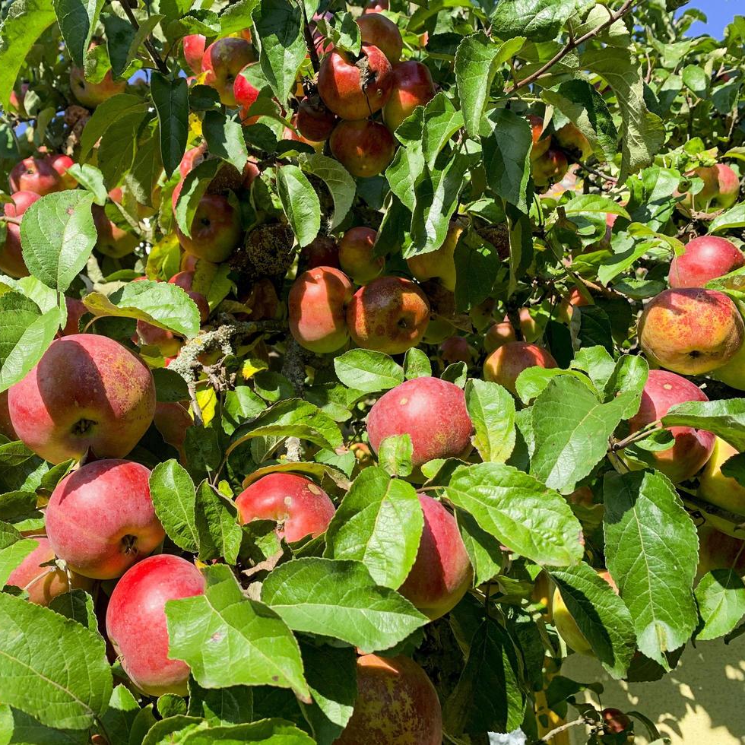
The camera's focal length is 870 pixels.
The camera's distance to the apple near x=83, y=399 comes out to 45.4 cm.
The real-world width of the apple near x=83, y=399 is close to 8.0 cm.
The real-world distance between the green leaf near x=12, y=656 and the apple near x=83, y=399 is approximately 13.8 cm.
